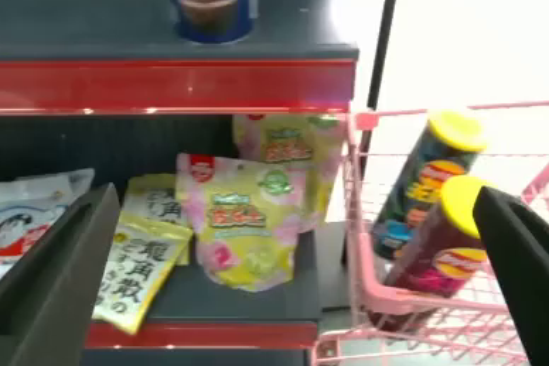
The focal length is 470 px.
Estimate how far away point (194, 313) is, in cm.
66.9
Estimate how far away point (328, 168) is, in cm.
70.3
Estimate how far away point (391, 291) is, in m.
0.440
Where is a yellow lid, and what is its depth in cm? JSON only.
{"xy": [456, 129], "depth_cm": 46.2}
